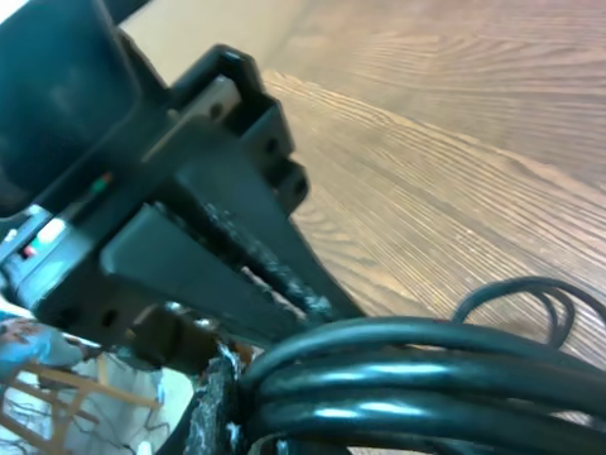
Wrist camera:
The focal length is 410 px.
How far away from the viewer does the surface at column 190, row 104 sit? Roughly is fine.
About 12 centimetres.

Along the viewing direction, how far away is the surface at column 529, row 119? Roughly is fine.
Approximately 41 centimetres.

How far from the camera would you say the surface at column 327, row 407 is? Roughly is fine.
Maybe 7 centimetres.

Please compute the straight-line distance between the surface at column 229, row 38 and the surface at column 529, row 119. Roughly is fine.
About 71 centimetres, straight-line.

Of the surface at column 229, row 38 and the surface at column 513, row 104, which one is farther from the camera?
The surface at column 229, row 38 is the more distant one.

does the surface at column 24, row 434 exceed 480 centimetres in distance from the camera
no

